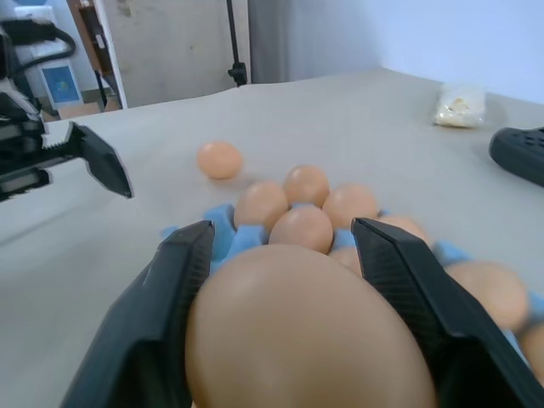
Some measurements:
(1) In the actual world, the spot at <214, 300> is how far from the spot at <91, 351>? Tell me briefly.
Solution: 0.023 m or so.
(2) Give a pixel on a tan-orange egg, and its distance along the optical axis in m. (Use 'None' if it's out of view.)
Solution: <310, 336>, 0.061 m
